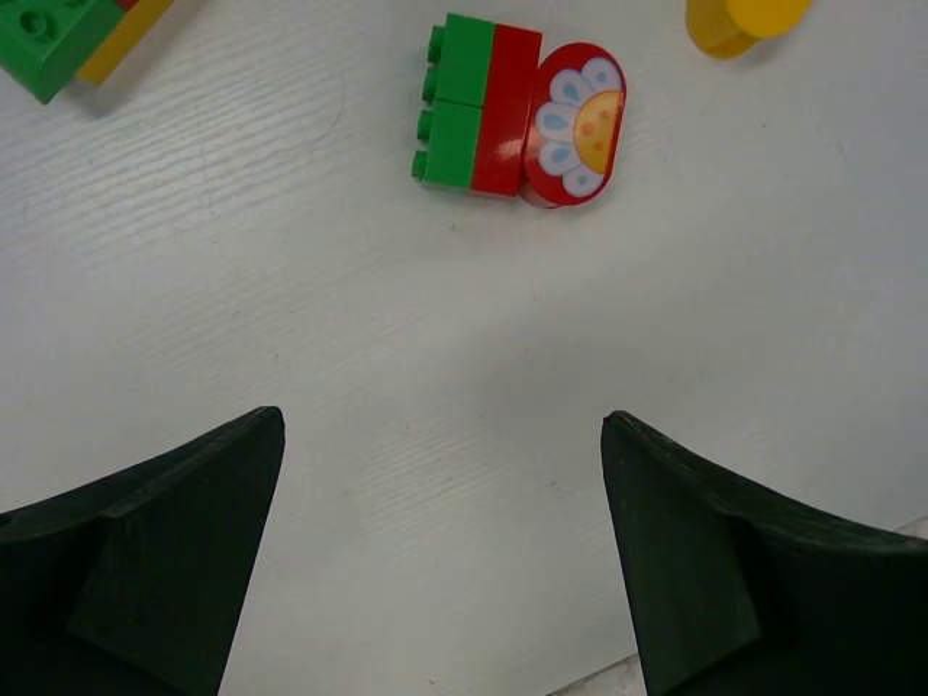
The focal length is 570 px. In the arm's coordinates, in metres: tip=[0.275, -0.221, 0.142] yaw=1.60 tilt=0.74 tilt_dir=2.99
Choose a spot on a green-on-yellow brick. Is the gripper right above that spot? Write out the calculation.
Green-on-yellow brick: at (58, 36)
Going straight down, the gripper lands at: (406, 351)
Error right in the image ≈ -0.122 m
Error up in the image ≈ 0.118 m
Image right, in the arm's axes = (cos(yaw), sin(yaw)) = (cos(1.60), sin(1.60)) = (-0.029, 1.000)
Image up, in the arm's axes = (-sin(yaw), cos(yaw)) = (-1.000, -0.029)
Move = error right × image right + error up × image up = -0.122 × (-0.029, 1.000) + 0.118 × (-1.000, -0.029) = (-0.114, -0.125) m
Goal = tip + move = (0.275, -0.221) + (-0.114, -0.125) = (0.161, -0.346) m
Distance to move = √((-0.114)² + (-0.125)²) = 0.169 m
Lined up (within 0.02 m)? 0.169 ≥ 0.02, so no
